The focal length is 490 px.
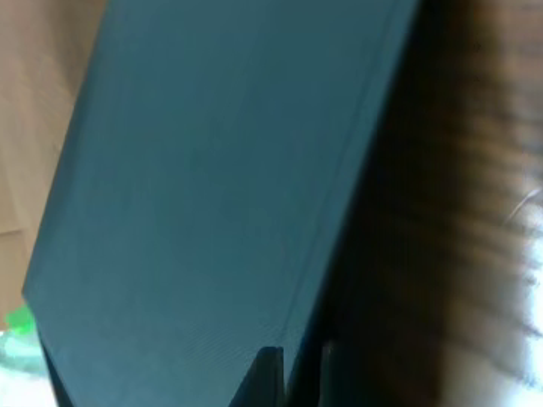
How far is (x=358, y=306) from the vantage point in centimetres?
16.2

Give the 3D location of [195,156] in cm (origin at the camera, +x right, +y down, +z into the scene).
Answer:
(-2.4, -1.5, 15.8)

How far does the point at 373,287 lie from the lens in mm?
153

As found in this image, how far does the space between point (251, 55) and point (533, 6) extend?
77mm

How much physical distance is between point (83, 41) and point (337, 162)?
0.909 ft

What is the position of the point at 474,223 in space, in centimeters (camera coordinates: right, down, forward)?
(4.9, 0.5, 11.8)

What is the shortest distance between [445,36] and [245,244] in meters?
0.071

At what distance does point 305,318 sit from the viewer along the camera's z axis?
10.6 cm

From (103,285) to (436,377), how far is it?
0.123 m

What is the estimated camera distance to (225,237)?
13.8 centimetres

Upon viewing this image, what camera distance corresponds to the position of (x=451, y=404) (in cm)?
13.9

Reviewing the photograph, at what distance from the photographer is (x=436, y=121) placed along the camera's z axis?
4.70 inches

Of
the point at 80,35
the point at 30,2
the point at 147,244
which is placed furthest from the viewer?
the point at 30,2

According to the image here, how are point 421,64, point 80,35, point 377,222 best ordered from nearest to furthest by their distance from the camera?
point 421,64, point 377,222, point 80,35

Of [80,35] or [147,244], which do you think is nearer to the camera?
[147,244]

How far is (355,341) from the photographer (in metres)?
0.168

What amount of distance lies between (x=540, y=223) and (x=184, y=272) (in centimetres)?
9.7

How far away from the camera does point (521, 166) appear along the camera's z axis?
0.105 meters

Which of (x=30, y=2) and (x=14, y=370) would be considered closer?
(x=30, y=2)

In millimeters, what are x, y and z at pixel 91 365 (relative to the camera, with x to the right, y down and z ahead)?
(-67, 60, 180)

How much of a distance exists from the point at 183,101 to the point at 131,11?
0.250 feet

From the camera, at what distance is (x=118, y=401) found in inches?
6.29

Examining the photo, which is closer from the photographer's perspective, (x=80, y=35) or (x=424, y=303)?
(x=424, y=303)
